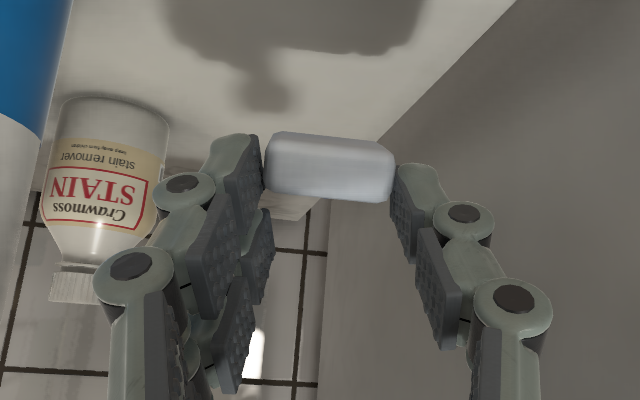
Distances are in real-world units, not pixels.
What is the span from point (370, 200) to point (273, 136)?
3.5cm

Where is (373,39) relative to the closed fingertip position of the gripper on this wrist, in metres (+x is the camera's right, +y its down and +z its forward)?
(0.019, -0.067, 0.050)

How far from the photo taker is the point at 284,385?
22.56 inches

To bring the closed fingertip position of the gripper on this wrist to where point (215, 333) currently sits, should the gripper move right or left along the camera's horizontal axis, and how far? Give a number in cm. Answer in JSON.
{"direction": "left", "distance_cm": 2.7}

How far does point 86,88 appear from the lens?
264mm

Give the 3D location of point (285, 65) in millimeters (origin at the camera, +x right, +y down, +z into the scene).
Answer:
(-16, -61, 222)

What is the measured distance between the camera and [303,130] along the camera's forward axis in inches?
11.79

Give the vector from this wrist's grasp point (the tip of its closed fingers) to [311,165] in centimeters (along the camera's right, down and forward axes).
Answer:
(-0.5, -1.2, -1.0)

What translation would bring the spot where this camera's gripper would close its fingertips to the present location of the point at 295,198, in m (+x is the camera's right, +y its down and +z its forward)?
(-0.027, -0.004, 0.336)

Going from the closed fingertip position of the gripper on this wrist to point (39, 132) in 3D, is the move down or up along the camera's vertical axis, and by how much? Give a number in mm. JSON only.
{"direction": "up", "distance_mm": 22}

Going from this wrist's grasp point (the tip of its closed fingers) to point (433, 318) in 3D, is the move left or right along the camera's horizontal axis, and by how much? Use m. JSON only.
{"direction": "right", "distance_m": 0.024}

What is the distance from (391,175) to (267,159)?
35mm

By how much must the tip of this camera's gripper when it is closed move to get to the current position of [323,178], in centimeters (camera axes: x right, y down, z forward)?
(-0.2, -0.8, -0.9)

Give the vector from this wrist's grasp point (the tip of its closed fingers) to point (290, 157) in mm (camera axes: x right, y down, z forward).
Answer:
(-11, -14, -11)

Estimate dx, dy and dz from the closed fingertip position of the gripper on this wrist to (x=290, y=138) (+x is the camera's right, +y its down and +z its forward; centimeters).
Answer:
(-1.1, -2.0, -0.6)

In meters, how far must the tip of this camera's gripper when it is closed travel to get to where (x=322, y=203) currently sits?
0.482

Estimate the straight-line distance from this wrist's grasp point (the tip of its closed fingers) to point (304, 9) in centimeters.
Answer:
8.1

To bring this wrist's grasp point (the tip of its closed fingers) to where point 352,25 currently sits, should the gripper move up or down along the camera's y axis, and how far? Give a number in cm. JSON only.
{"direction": "up", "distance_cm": 7.0}

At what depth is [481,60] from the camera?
0.819ft

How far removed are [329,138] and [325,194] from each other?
21 millimetres
